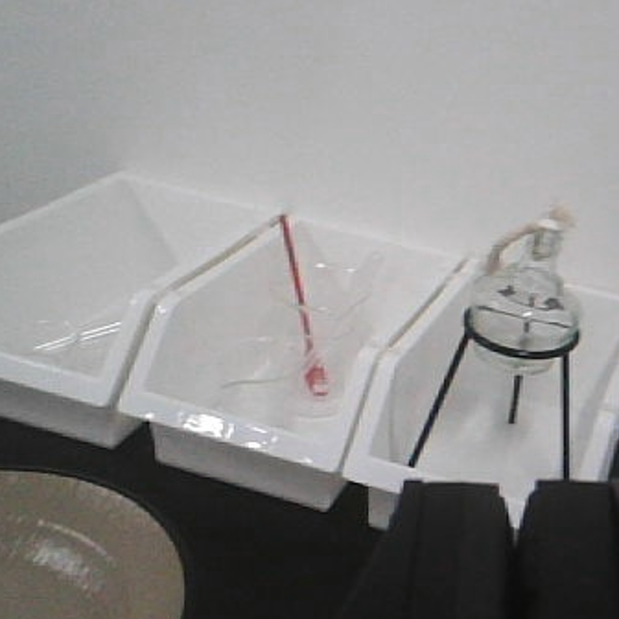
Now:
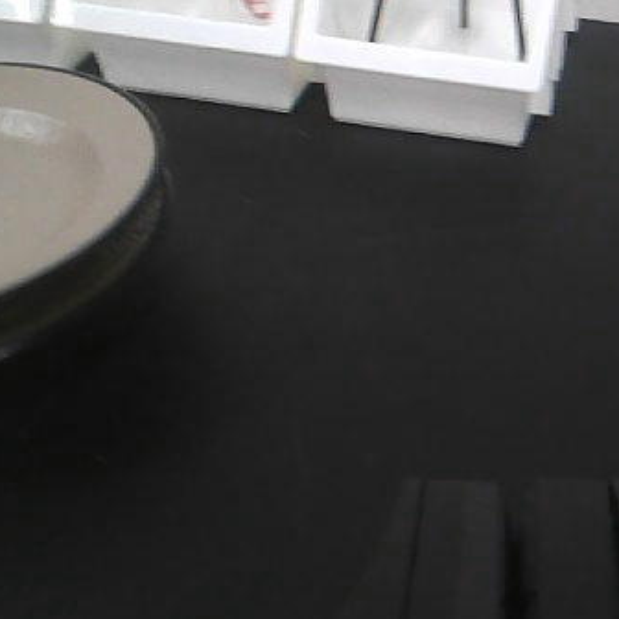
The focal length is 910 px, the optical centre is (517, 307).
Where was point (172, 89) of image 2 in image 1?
[219, 475]
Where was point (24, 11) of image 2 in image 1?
[96, 395]
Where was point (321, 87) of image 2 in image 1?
[363, 492]
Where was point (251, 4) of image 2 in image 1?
[313, 384]
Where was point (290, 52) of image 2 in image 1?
[339, 470]
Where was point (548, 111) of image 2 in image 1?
hidden
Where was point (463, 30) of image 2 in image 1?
[510, 426]
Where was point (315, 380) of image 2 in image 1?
out of view
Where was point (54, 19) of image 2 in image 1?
[121, 404]
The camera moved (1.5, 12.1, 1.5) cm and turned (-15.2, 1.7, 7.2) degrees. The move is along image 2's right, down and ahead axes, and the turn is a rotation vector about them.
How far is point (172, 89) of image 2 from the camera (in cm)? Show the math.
In image 1: (219, 475)
Lens distortion: small
With the camera's turn undone = (219, 475) rotated by (15.2, -1.7, -7.2) degrees = (203, 270)
Shift in y = 270 - 89 = 181 px
Pixels from centre = 270 - 307 = -37 px
Depth = (focal length * move down - pixels from centre * move ahead) / shift = (910 * 12.1 - (-37) * 1.5) / 181 = (11011 - (-55.5)) / 181 = 11066.5 / 181 = 61.1 cm
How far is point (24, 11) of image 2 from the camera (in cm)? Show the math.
In image 1: (96, 395)
Lens distortion: small
With the camera's turn undone = (96, 395) rotated by (15.2, -1.7, -7.2) degrees = (61, 207)
Shift in y = 207 - 11 = 196 px
Pixels from centre = 207 - 307 = -100 px
Depth = (focal length * move down - pixels from centre * move ahead) / shift = (910 * 12.1 - (-100) * 1.5) / 196 = (11011 - (-150)) / 196 = 11161 / 196 = 56.9 cm
